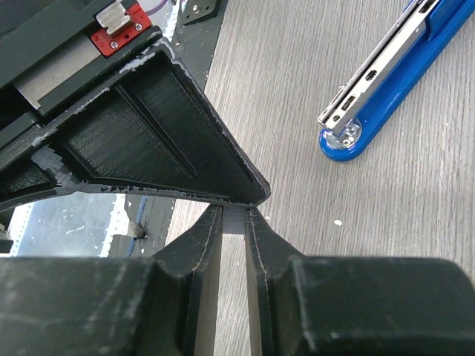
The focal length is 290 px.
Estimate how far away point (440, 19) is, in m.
0.194
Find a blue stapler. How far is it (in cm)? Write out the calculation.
Location: (364, 104)
Edge pixels: (371, 54), (412, 87)
Size in the image = √((412 − 371)² + (87 − 54)²) = 53 px
Physical size ≈ 3.8 cm
Distance from the camera = focal length × physical size ÷ size in the image = 290 × 3.8 ÷ 53 = 20.8 cm
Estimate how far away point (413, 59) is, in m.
0.205
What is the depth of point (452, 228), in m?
0.173
